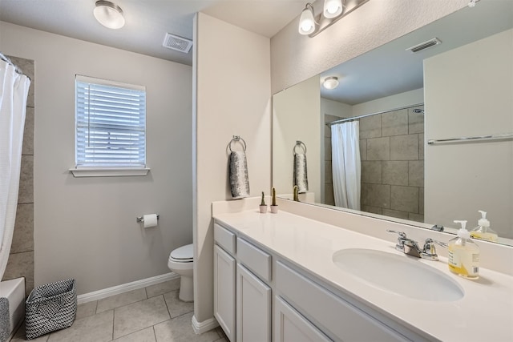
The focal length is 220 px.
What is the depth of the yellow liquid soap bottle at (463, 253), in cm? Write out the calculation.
Edge pixels: (463, 220), (463, 277)
Actual size ≈ 21.1 cm
Size in pixels = 277 − 220 = 57 px
Depth = focal length × actual size ÷ size in pixels = 220 × 21.1 ÷ 57 = 81.4 cm
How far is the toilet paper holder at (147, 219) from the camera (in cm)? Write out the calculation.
Edge pixels: (136, 219), (158, 219)
Actual size ≈ 22.9 cm
Size in pixels = 158 − 136 = 22 px
Depth = focal length × actual size ÷ size in pixels = 220 × 22.9 ÷ 22 = 229.0 cm
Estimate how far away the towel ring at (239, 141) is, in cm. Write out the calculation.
Edge pixels: (227, 146), (246, 146)
Actual size ≈ 16.6 cm
Size in pixels = 246 − 227 = 19 px
Depth = focal length × actual size ÷ size in pixels = 220 × 16.6 ÷ 19 = 192.2 cm
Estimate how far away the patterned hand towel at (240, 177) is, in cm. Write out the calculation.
Edge pixels: (236, 151), (240, 198)
Actual size ≈ 38.4 cm
Size in pixels = √((240 − 236)² + (198 − 151)²) = 47 px
Depth = focal length × actual size ÷ size in pixels = 220 × 38.4 ÷ 47 = 179.7 cm
